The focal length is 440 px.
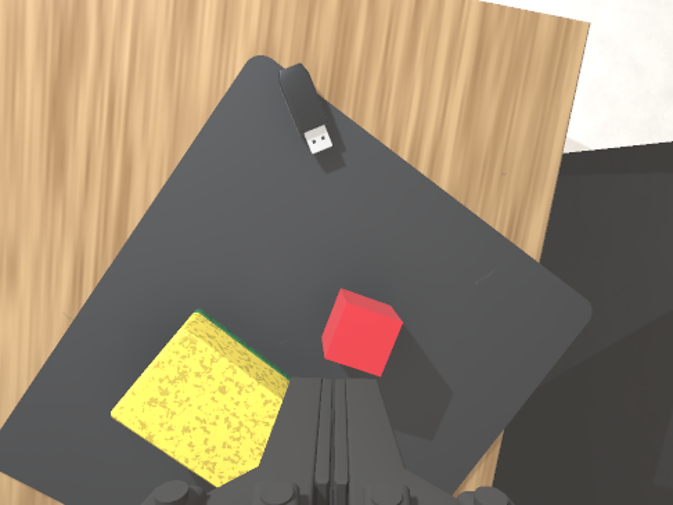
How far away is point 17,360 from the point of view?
25.2cm

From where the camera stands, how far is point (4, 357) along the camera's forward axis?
9.88 inches

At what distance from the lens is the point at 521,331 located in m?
0.273

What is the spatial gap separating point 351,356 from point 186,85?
0.170 meters

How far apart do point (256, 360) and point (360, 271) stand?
78 millimetres

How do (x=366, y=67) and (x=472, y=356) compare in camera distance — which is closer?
(x=366, y=67)

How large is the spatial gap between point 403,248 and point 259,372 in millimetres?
108

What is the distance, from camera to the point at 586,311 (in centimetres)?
27.5

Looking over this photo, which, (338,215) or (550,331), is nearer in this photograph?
(338,215)

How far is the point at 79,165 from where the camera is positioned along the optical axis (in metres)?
0.238

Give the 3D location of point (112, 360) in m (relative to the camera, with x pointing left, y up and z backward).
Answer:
(0.129, -0.062, -0.254)

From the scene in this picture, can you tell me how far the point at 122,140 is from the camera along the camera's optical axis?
9.37 inches

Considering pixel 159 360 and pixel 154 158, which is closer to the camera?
pixel 159 360

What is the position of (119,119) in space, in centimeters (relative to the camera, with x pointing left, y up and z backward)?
(11.6, 7.1, -23.6)

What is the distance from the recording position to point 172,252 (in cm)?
24.7

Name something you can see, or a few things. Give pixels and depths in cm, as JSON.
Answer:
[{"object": "sponge", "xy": [207, 400], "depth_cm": 22.3}, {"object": "USB stick", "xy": [305, 107], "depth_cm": 23.1}, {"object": "cube", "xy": [360, 332], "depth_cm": 23.0}]

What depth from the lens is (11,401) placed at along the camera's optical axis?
0.255 meters

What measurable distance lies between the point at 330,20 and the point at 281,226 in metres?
0.115
